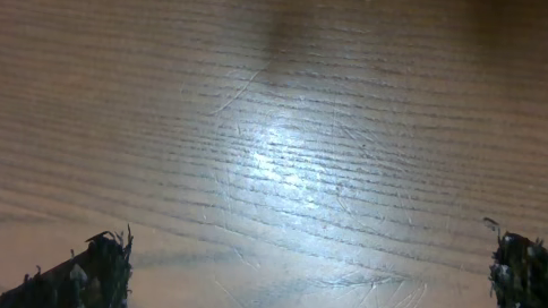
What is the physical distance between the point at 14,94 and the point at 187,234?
0.359 ft

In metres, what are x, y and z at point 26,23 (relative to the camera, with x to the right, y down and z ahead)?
(-0.111, -0.059, 0.170)

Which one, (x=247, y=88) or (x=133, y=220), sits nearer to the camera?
(x=247, y=88)

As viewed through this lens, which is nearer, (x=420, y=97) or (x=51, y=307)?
(x=51, y=307)

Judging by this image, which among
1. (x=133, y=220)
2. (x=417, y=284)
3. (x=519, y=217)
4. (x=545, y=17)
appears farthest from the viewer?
(x=133, y=220)

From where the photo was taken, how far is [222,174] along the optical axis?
181mm

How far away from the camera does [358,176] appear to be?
0.166 m

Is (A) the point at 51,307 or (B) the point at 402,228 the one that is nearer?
(A) the point at 51,307

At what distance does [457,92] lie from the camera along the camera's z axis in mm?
141

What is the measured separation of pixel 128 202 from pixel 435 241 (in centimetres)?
15.7

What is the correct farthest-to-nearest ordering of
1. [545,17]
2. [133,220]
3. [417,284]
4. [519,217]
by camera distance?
[133,220], [417,284], [519,217], [545,17]

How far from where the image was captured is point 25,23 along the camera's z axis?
17.0 cm

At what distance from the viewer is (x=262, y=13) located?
0.146 m

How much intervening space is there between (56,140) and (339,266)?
15.7cm

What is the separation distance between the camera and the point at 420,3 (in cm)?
13.2

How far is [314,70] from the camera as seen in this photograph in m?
0.151

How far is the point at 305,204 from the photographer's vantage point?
17.8 centimetres

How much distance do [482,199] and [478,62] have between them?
6.2 cm

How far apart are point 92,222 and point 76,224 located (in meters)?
0.011

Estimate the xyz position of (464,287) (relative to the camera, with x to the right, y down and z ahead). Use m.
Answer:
(0.095, 0.066, 0.178)

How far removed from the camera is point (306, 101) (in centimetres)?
15.7

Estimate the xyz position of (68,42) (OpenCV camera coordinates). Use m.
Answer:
(-0.092, -0.050, 0.170)

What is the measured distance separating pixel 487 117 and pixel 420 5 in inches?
2.09
